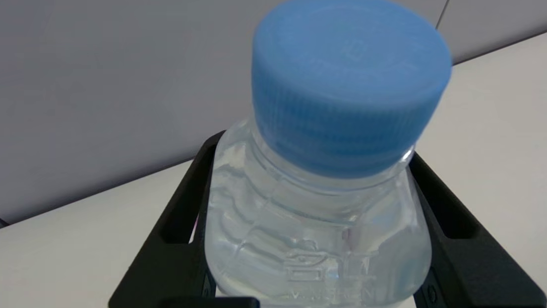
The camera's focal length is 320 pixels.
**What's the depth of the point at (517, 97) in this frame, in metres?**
0.334 metres

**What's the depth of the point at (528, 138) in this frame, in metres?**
0.296 metres

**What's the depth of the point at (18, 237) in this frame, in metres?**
0.236 metres

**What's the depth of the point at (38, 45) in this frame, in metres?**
0.174 metres

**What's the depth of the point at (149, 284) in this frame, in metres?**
0.070 metres

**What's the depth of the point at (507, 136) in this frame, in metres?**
0.297 metres

